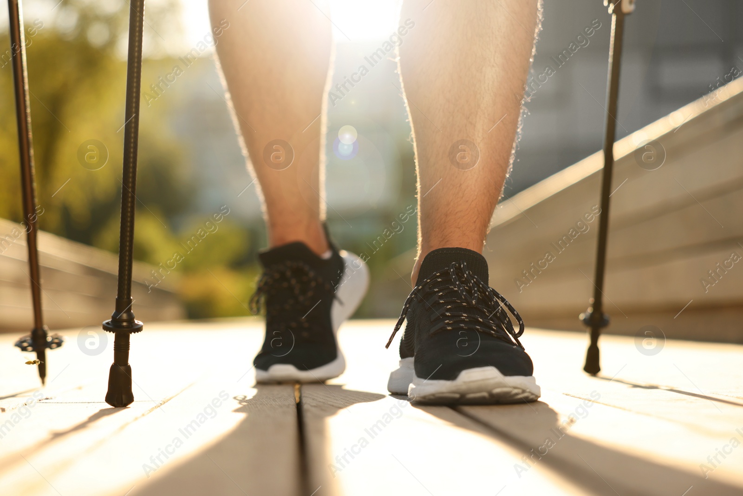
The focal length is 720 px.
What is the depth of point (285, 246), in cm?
69.8
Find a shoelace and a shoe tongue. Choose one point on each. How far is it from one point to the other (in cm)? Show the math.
Shoelace: at (462, 297), depth ≈ 54.7 cm
Shoe tongue: at (449, 257), depth ≈ 56.7 cm
Gap in the image plane ≈ 3.1 cm
Depth gap = 56.7 - 54.7 = 2.0 cm
Straight-line distance = √(gap in the image plane² + depth gap²) = √(3.1² + 2.0²) = 3.7 cm
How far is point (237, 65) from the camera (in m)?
0.691
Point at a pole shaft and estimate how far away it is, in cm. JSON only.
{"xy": [609, 166], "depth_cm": 73.1}
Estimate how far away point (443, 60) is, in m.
0.579
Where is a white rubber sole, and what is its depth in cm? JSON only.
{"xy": [464, 386], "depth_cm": 49.6}
